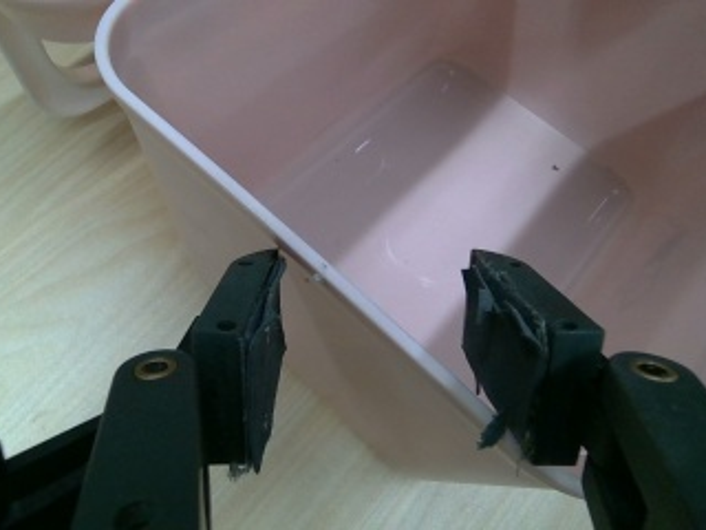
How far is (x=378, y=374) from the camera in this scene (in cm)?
10.1

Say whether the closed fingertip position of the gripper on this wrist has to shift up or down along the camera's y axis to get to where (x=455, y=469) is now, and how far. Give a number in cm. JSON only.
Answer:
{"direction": "down", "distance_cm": 4.9}

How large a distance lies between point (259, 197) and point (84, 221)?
8.4 centimetres

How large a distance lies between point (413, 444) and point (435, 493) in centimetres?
6.6

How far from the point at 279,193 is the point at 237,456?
17.9cm

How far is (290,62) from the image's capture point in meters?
0.19

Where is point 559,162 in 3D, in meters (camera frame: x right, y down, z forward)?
(0.115, -0.058, 0.272)

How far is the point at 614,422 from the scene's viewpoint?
0.07 metres

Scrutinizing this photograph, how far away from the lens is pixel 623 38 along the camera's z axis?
0.748 feet

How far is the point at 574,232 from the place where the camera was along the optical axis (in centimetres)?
25.5

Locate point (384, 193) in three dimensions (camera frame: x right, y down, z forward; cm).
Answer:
(1.6, -3.7, 24.9)

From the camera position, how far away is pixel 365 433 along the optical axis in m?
0.19

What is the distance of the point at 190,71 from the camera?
0.505 ft

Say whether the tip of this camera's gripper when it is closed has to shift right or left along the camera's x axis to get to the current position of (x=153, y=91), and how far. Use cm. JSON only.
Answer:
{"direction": "left", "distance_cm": 6.7}

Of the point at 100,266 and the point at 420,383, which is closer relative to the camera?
the point at 420,383

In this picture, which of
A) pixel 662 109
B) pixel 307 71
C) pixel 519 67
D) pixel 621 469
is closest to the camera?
pixel 621 469

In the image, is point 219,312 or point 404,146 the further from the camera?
point 404,146

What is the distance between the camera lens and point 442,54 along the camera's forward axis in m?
0.29

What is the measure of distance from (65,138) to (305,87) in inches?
5.17

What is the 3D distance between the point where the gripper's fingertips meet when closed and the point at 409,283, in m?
0.12

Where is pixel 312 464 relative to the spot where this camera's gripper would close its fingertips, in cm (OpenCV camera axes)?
(-2.2, 7.4, 8.1)

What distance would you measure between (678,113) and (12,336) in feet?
1.04

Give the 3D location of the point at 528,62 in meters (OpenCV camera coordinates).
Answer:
(0.096, -0.111, 0.267)

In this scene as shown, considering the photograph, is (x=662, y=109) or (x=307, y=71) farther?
(x=662, y=109)

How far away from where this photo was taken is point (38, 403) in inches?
7.46

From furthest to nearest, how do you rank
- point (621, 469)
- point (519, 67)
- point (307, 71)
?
point (519, 67) → point (307, 71) → point (621, 469)

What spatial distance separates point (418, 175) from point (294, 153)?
6.7 centimetres
